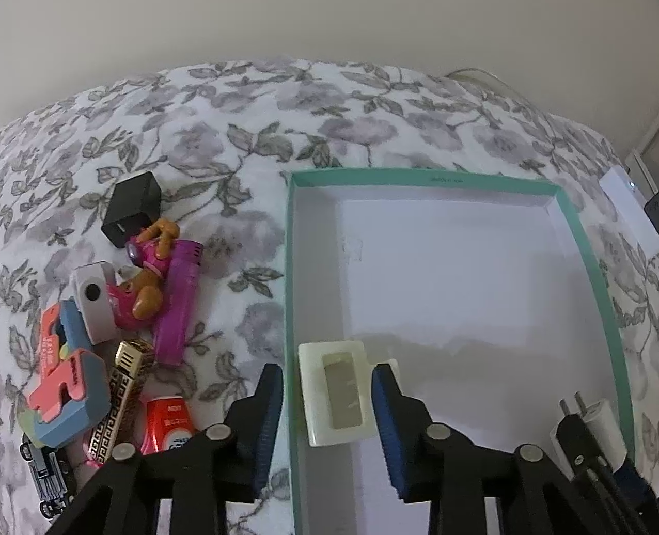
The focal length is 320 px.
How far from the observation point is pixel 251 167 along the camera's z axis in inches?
9.99

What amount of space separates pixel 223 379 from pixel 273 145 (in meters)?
0.199

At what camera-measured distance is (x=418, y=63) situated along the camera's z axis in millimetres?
362

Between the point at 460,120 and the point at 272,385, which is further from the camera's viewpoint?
the point at 460,120

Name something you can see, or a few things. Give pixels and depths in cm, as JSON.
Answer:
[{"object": "cream plug adapter", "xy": [336, 392], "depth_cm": 14.6}, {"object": "teal-rimmed tray", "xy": [429, 176], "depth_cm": 21.8}]

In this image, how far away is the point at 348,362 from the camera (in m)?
0.154

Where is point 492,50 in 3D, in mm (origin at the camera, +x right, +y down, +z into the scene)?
(220, -300, 315)

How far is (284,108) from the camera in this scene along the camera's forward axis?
0.967 ft

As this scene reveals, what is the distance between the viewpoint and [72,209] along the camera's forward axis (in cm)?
23.8

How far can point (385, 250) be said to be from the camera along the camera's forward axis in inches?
8.41

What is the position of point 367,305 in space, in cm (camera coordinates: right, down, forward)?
(2.4, 2.4, 19.4)

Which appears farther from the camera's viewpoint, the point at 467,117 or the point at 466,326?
the point at 467,117

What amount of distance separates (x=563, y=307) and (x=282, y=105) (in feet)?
1.046

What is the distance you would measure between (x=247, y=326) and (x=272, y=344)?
0.021 metres

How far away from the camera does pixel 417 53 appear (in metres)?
0.348

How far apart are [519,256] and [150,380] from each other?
0.278 metres

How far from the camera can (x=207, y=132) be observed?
10.98 inches

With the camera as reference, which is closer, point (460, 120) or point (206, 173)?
point (206, 173)
